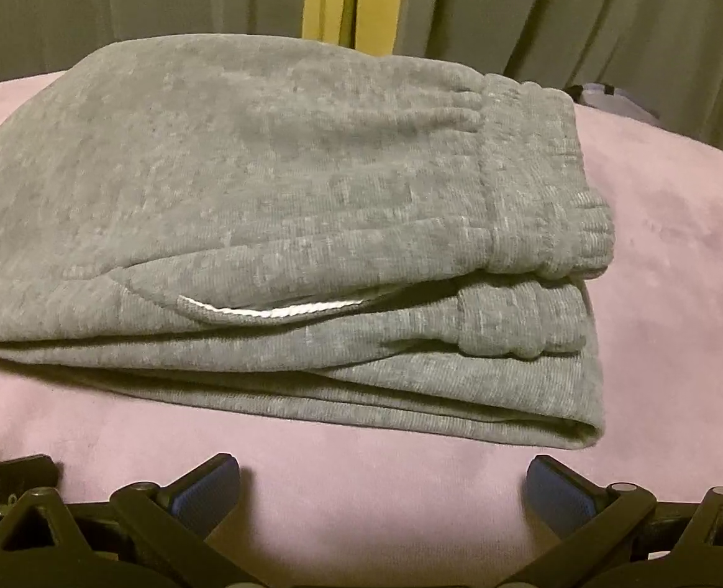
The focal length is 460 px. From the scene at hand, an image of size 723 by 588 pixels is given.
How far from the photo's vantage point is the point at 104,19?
1.015m

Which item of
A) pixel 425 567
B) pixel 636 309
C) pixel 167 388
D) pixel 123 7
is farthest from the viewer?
pixel 123 7

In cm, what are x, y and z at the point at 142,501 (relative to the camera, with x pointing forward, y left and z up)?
(8.1, 4.6, -4.1)

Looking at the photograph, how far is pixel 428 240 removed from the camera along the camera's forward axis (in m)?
0.163

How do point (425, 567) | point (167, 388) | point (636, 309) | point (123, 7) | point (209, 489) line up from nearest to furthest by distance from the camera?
point (209, 489) < point (425, 567) < point (167, 388) < point (636, 309) < point (123, 7)

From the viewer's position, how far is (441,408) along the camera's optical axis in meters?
0.180

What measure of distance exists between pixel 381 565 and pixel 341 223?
0.419 ft

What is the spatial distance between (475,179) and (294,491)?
149 mm

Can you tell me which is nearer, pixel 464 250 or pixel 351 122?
pixel 464 250

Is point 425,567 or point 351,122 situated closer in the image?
point 425,567

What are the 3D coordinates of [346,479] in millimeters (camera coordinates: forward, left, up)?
(170, 6, -72)

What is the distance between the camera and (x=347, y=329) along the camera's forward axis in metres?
0.168

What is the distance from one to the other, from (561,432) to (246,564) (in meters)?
0.141

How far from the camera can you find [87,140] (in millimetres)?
226

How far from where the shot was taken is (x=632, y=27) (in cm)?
90.4

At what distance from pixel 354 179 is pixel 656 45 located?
1.227 meters

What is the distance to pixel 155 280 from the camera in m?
0.158

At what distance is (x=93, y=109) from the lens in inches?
9.11

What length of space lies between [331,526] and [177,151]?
209mm

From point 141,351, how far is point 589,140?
392mm

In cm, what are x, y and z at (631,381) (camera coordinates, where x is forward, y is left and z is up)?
(20.2, -13.6, -4.1)

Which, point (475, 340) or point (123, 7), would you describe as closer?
point (475, 340)

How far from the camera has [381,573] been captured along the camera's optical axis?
5.75 inches
